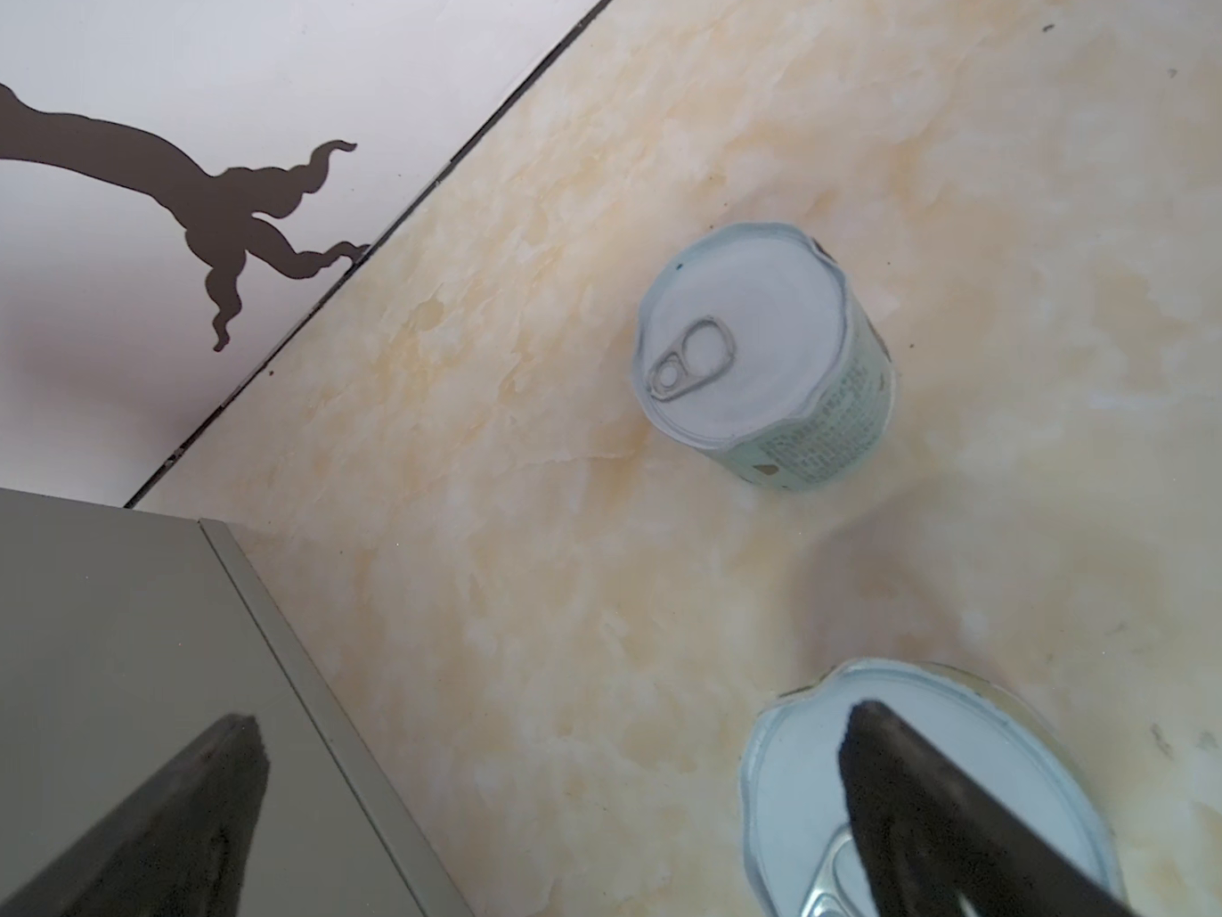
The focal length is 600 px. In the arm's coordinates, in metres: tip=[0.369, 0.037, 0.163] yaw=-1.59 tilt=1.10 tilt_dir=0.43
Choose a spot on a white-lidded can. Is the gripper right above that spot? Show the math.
White-lidded can: at (761, 358)
Going straight down, the gripper lands at: (762, 728)
Error right in the picture ≈ 0.017 m
Error up in the picture ≈ 0.095 m
Picture right, in the arm's axes = (cos(yaw), sin(yaw)) = (cos(-1.59), sin(-1.59)) = (-0.019, -1.000)
Picture up, in the arm's axes = (-sin(yaw), cos(yaw)) = (1.000, -0.019)
Move = error right × picture right + error up × picture up = 0.017 × (-0.019, -1.000) + 0.095 × (1.000, -0.019) = (0.095, -0.019) m
Goal = tip + move = (0.369, 0.037) + (0.095, -0.019) = (0.464, 0.018) m
Distance to move = √(0.095² + (-0.019)²) = 0.097 m
Lined up (within 0.02 m)? 0.097 ≥ 0.02, so no
